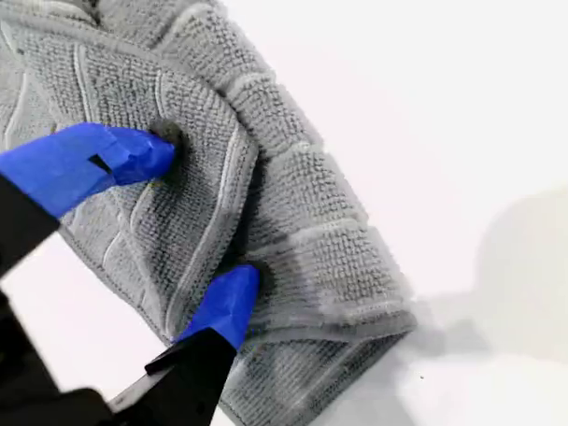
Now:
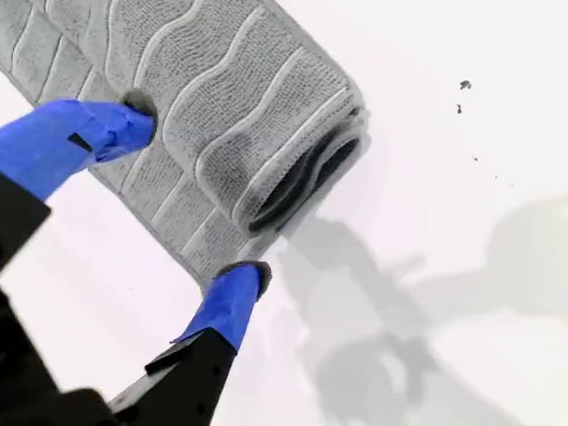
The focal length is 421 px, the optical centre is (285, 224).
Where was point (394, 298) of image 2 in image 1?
out of view
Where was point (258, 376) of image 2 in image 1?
out of view
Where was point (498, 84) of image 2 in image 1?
out of view
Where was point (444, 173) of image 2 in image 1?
out of view
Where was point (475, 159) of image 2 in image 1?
out of view
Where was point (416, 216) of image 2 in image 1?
out of view
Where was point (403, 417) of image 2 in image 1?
out of view
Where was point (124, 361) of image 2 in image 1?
out of view
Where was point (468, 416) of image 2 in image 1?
out of view
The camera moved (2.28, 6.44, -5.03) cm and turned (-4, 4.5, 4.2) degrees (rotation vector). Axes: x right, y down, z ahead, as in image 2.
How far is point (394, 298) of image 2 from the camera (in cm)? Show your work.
Match in image 1: out of view, so can't triangulate
Depth ≈ 18.1 cm
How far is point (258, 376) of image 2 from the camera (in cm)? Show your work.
Match in image 1: out of view, so can't triangulate
Depth ≈ 22.4 cm
